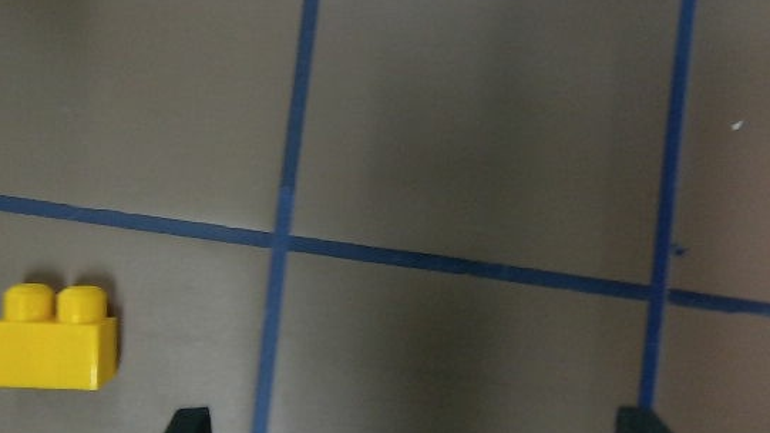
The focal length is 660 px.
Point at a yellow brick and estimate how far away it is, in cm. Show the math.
Position in the image: (54, 338)
Endpoints: (52, 389), (55, 291)
Size in the image = √((55 - 52)² + (389 - 291)²) = 98 px
Physical size ≈ 5.9 cm
Distance = focal length × physical size / size in the image = 660 × 5.9 / 98 = 39.7 cm
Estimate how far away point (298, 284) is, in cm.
41.4
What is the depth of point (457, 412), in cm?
41.5
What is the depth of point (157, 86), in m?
0.414
